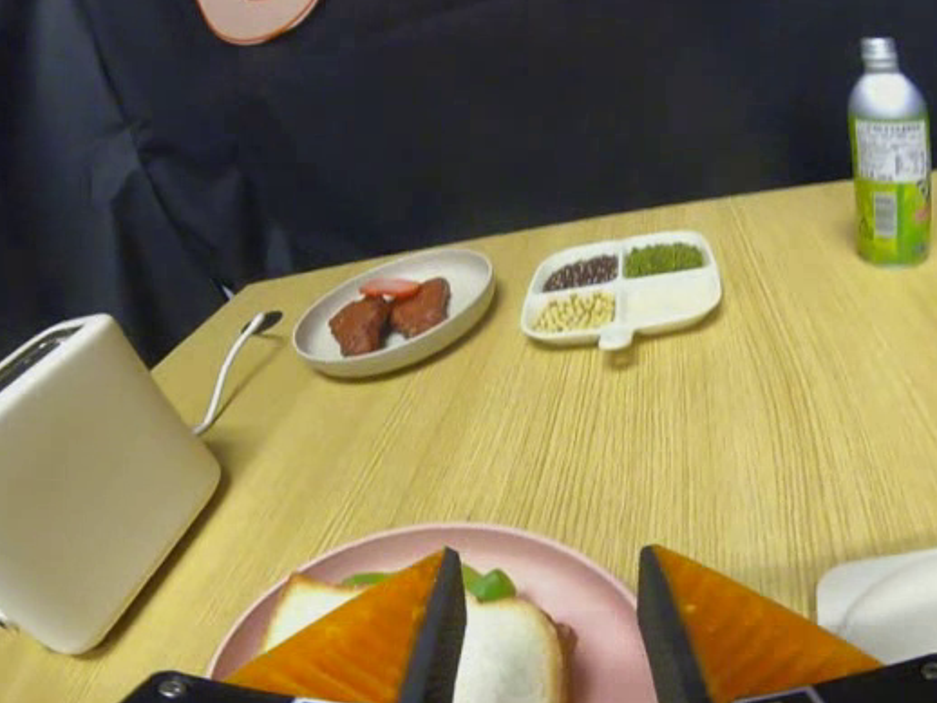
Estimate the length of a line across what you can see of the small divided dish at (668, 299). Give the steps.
Real size ≈ 15.8 cm
Edges: (522, 311), (719, 276)
Apparent size = √((719 - 522)² + (311 - 276)²) = 200 px
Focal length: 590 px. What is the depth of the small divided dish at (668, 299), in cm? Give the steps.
Depth = focal length · real size / apparent size = 590 · 15.8 / 200 = 46.6 cm
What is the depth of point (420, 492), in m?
0.334
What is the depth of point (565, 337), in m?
0.426
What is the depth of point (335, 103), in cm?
77.6
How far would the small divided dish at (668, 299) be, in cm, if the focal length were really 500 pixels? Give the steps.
Depth = focal length · real size / apparent size = 500 · 15.8 / 200 = 39.5 cm
